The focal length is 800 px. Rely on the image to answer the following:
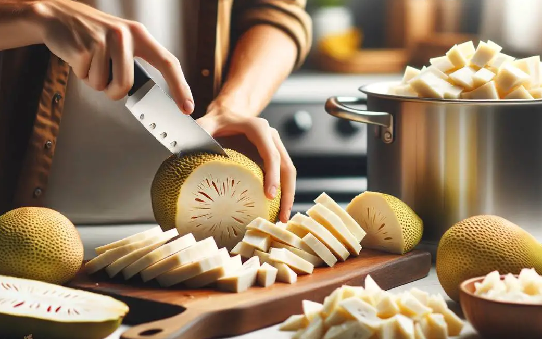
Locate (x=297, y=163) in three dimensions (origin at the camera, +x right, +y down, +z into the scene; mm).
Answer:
(88, -21, 2637)

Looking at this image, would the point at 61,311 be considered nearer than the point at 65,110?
Yes

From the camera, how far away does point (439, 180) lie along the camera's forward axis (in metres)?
1.21

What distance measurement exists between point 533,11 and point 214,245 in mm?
2197

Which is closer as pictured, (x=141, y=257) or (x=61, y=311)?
(x=61, y=311)

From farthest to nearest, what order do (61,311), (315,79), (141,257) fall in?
(315,79) > (141,257) > (61,311)

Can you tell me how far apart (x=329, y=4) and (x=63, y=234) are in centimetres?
230

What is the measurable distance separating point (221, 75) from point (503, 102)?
74 cm

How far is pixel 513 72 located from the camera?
46.8 inches

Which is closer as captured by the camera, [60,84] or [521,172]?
[521,172]

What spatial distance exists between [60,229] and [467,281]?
0.52 meters

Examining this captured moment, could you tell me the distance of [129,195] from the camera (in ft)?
5.32

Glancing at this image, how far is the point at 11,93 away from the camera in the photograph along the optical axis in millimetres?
1573

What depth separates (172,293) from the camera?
1.02 meters

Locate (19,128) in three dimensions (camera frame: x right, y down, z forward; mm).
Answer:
(-505, -81, 1597)

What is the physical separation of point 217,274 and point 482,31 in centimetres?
235

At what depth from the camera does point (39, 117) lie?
151 cm

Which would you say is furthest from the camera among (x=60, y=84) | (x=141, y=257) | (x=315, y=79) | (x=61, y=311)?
(x=315, y=79)

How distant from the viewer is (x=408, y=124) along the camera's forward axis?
120cm

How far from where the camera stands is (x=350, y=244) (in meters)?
1.17

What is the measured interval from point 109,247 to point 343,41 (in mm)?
2145

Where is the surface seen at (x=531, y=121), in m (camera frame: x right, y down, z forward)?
(0.37, -0.07, 1.15)

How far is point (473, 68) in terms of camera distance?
1.24 metres
